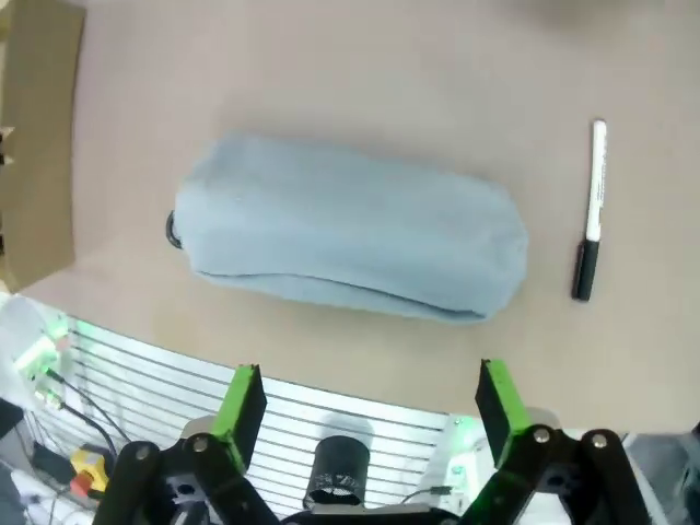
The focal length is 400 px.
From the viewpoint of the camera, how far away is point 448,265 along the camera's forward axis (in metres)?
0.204

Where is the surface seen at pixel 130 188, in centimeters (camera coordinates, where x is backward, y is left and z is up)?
(-28.4, 18.0, 6.5)

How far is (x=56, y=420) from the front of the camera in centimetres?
58.3

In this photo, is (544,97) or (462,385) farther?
(462,385)

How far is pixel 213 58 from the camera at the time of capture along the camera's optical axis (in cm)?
24.6

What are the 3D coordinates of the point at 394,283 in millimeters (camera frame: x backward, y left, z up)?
(-221, -24, -9)

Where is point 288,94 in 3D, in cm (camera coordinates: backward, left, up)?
(-25.2, 4.3, 12.0)

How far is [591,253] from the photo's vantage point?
0.256 meters

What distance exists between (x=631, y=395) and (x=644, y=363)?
36 millimetres

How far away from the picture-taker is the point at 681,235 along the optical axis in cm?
25.1

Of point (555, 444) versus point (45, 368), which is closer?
point (555, 444)

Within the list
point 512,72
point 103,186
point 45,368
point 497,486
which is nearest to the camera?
point 497,486

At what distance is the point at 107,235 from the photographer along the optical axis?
299 millimetres

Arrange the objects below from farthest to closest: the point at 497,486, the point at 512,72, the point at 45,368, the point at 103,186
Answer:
the point at 45,368, the point at 103,186, the point at 512,72, the point at 497,486

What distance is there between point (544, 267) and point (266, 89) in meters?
0.241

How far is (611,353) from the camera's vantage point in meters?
0.290

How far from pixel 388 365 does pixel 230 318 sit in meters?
0.135

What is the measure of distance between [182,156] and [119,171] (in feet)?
0.208

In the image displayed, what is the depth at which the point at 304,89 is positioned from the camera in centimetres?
25.0

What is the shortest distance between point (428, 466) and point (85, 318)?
18.60 inches

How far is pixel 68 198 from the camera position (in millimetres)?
285

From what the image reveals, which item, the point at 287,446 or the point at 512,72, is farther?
the point at 287,446

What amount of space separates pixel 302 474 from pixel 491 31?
0.595m
